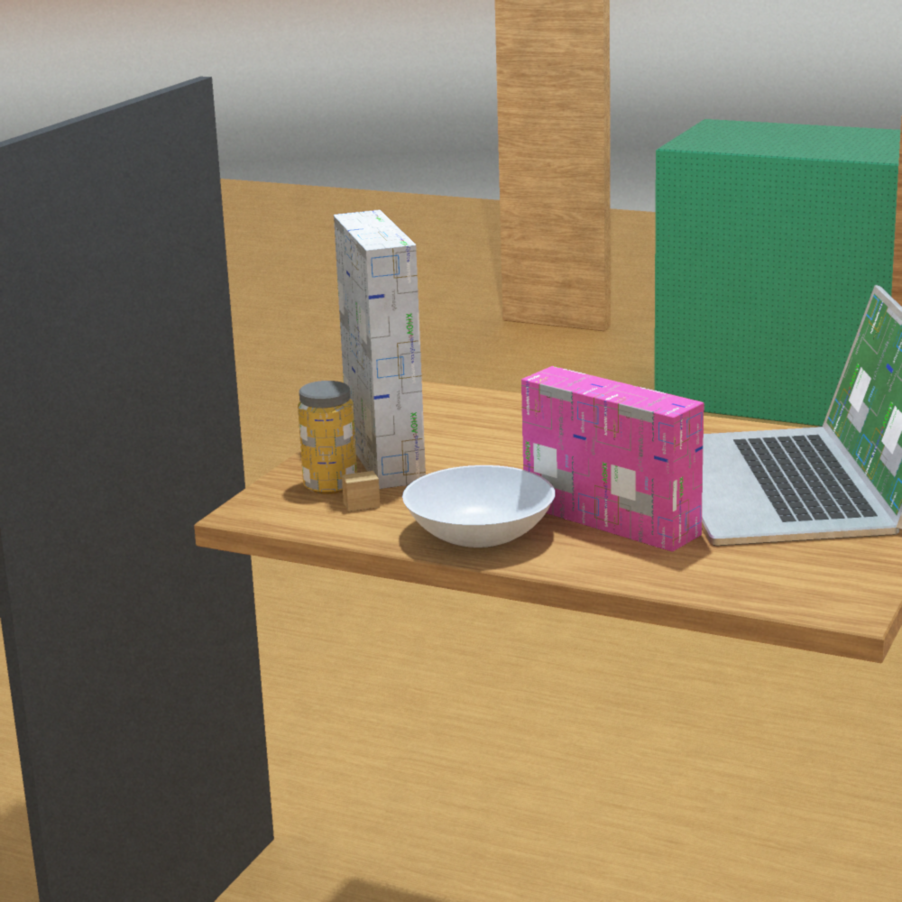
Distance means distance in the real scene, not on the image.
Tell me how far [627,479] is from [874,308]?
17.68 inches

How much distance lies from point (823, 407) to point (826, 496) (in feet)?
8.717

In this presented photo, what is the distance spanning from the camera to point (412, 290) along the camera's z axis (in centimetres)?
220.4

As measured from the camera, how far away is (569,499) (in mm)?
2163

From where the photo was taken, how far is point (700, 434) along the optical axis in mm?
2071

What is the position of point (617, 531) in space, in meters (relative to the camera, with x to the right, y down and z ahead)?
(0.192, 0.093, 2.128)

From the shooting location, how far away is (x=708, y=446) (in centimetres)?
234.5

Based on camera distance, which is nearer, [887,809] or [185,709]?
[185,709]

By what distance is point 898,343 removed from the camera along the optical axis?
221.3 centimetres

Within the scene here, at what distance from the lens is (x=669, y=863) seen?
9.847 ft

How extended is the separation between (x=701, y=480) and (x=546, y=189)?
11.584 ft

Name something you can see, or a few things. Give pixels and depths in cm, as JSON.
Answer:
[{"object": "laptop", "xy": [819, 464], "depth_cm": 227.6}, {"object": "jar", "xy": [326, 436], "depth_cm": 224.0}]

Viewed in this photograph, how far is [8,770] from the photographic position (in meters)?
3.343

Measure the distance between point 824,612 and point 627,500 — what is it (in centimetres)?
28.1

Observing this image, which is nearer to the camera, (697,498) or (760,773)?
(697,498)

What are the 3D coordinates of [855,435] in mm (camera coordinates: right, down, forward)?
(499, -19, 2279)

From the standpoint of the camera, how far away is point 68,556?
2.468 metres

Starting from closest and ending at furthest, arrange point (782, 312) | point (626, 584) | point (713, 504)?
point (626, 584) < point (713, 504) < point (782, 312)
